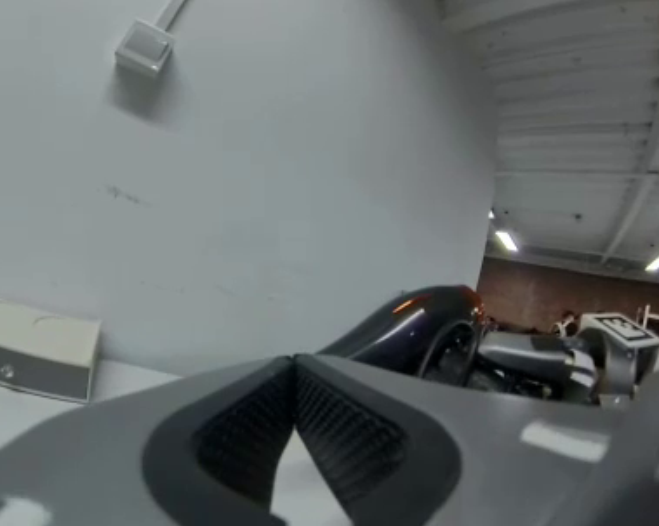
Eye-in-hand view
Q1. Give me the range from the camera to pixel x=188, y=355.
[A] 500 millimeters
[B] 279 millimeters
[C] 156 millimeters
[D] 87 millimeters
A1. [A]

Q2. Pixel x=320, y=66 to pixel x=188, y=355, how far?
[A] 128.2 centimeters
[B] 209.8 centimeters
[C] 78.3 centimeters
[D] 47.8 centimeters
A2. [C]

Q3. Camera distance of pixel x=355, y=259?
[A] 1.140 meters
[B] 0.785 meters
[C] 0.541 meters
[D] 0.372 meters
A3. [B]

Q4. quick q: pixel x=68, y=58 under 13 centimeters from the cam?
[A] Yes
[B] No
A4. [B]

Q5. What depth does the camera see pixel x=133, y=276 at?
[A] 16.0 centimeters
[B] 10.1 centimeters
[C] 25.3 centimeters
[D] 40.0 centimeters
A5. [D]

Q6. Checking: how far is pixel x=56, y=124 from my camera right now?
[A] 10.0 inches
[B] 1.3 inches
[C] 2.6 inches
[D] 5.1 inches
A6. [A]

